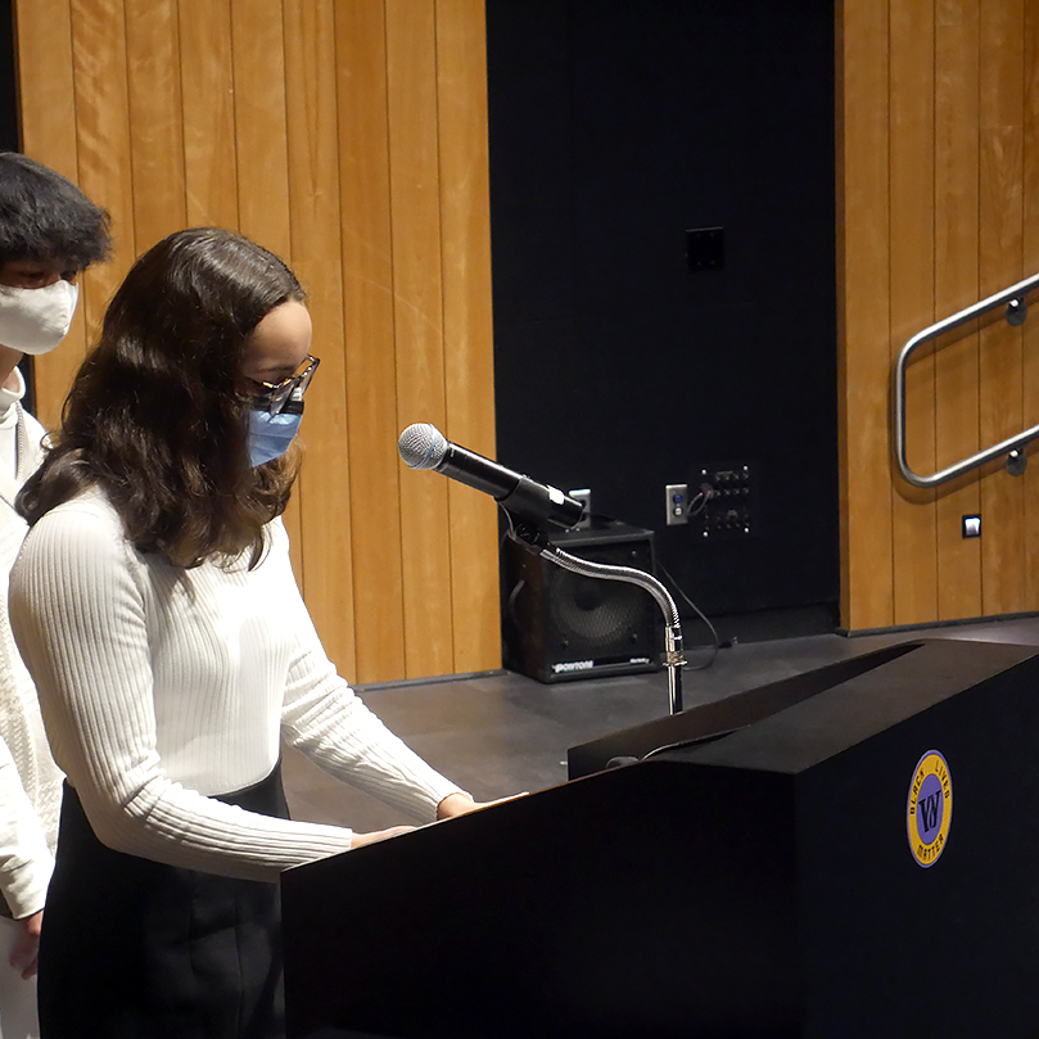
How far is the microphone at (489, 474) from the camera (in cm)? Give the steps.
Opposite edges: (401, 435), (576, 525)
Real size parallel to the image plane ≈ 23.9 cm
Apparent size = √((576 - 401)² + (525 - 435)²) = 197 px
Focal length ≈ 3130 px
Depth = focal length · real size / apparent size = 3130 · 23.9 / 197 = 379.7 cm
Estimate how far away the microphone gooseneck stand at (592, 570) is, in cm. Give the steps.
Opposite edges: (504, 507), (682, 702)
Real size parallel to the image plane ≈ 34.1 cm
Apparent size = √((682 - 504)² + (702 - 507)²) = 264 px
Depth = focal length · real size / apparent size = 3130 · 34.1 / 264 = 404.3 cm
